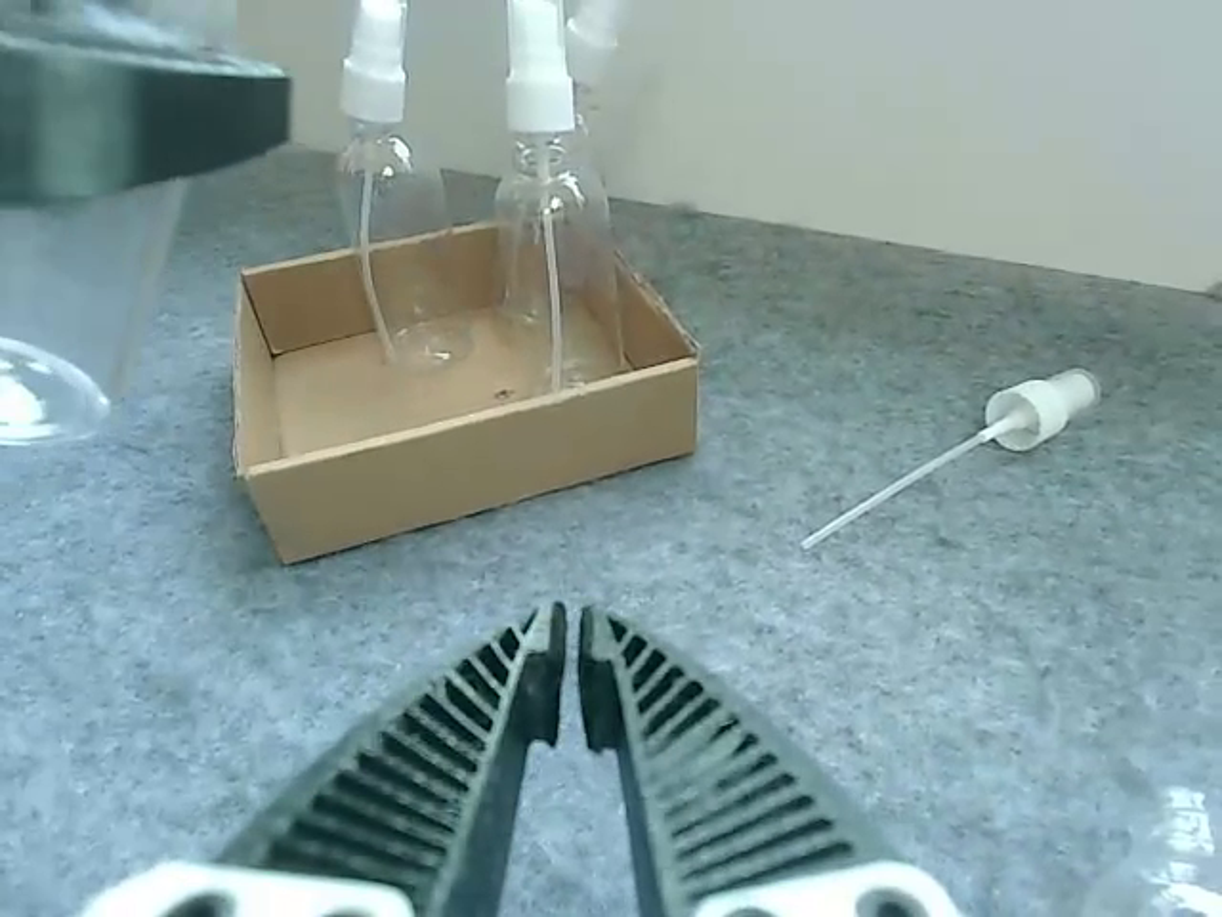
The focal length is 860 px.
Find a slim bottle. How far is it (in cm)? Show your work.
Pixel: (554, 214)
Edge pixels: (498, 199), (602, 189)
Size in pixels = sqrt((602 - 498)^2 + (199 - 189)^2) = 104 px
True size ≈ 3.8 cm
Depth = focal length * true size / size in pixels = 860 * 3.8 / 104 = 31.4 cm
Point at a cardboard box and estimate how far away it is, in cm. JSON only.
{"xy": [358, 449], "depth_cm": 26.8}
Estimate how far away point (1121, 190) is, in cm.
38.7
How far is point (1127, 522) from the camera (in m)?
0.284
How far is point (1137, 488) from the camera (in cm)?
29.6
